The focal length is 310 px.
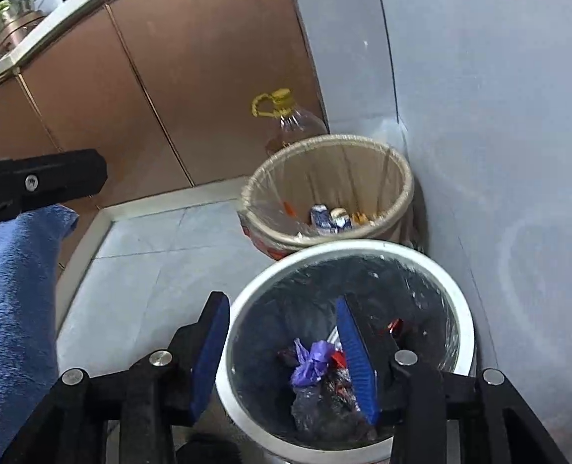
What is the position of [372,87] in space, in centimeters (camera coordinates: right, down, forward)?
(16.0, -26.4, 50.0)

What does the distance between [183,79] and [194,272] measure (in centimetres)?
51.4

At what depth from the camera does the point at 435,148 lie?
1.152 ft

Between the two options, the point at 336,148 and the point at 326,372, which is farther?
the point at 336,148

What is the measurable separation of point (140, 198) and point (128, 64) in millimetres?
494

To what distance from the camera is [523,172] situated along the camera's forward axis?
0.497 feet

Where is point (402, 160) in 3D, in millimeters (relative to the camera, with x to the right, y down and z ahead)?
(190, -115, 462)

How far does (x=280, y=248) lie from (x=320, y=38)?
358 mm

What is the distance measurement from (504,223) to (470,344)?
10.4 centimetres

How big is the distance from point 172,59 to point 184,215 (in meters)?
0.53

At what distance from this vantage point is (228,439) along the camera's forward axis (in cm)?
40.3

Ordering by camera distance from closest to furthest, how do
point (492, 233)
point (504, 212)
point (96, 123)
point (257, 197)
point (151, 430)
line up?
point (151, 430) → point (504, 212) → point (492, 233) → point (257, 197) → point (96, 123)

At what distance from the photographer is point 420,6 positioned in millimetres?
236

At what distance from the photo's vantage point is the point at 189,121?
76.1 centimetres

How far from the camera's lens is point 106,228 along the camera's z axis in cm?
106.1

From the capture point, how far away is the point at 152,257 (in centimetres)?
89.2

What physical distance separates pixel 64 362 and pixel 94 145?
69.2 cm

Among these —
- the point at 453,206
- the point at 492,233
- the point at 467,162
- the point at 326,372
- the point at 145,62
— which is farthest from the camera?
the point at 145,62

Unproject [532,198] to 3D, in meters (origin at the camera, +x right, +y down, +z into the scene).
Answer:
(0.155, -0.020, 0.145)

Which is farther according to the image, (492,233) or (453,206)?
(453,206)

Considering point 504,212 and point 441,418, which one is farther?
point 504,212

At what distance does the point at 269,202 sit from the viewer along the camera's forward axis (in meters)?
0.52

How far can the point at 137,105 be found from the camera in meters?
0.72
